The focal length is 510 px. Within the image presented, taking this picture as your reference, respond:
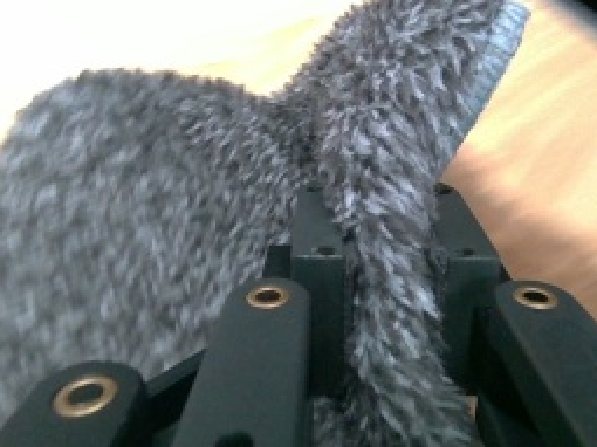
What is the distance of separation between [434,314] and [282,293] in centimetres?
2.6

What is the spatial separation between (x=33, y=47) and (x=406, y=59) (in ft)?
0.810

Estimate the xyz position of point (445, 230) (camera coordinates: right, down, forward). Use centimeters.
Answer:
(2.7, 0.1, 9.0)

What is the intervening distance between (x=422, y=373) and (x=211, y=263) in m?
0.068

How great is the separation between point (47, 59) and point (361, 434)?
0.879 ft

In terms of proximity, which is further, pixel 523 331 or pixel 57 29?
pixel 57 29

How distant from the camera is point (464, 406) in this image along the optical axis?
0.261ft

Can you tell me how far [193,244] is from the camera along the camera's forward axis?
137mm

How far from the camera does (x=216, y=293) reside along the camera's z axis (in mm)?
128

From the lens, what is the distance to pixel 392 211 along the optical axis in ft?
0.297

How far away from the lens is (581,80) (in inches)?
12.44

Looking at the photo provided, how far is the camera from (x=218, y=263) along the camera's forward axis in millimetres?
131

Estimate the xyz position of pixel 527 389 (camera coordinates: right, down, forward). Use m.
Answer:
(0.029, 0.021, 0.061)

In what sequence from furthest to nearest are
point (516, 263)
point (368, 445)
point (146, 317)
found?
point (516, 263)
point (146, 317)
point (368, 445)

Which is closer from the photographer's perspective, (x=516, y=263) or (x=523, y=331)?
(x=523, y=331)

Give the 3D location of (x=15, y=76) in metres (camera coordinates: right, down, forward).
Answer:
(-0.142, -0.074, 0.268)

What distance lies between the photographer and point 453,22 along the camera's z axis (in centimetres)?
10.2

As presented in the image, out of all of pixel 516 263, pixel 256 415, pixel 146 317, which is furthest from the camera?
pixel 516 263

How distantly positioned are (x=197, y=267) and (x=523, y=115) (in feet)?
0.784

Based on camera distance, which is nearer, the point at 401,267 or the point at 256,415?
the point at 256,415

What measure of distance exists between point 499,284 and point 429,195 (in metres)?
0.022

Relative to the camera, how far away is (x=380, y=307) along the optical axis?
0.084 meters

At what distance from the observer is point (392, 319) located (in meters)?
0.083
